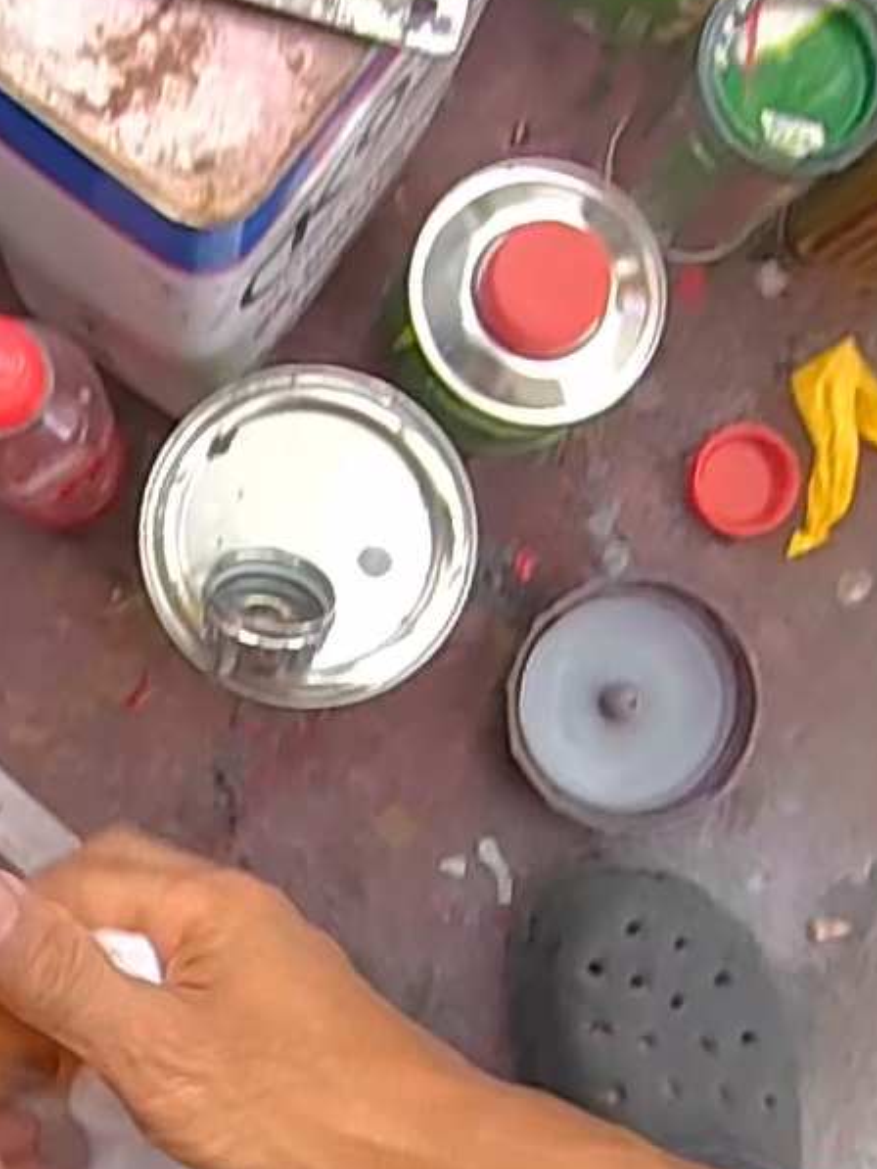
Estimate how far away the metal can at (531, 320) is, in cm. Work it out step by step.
Edges: (526, 157), (526, 446)
True span: about 11.9 cm
Span in pixels = 446 - 157 = 289 px
Focal length: about 1250 px
Distance = focal length * true span / span in pixels = 1250 * 11.9 / 289 = 51.5 cm
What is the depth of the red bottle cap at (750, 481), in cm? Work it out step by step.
Edges: (741, 422), (741, 542)
True span: about 5.3 cm
Span in pixels = 542 - 422 = 120 px
Distance = focal length * true span / span in pixels = 1250 * 5.3 / 120 = 55.2 cm
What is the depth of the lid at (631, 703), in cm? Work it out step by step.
Edges: (504, 701), (759, 701)
True span: about 11.0 cm
Span in pixels = 759 - 504 = 255 px
Distance = focal length * true span / span in pixels = 1250 * 11.0 / 255 = 53.9 cm
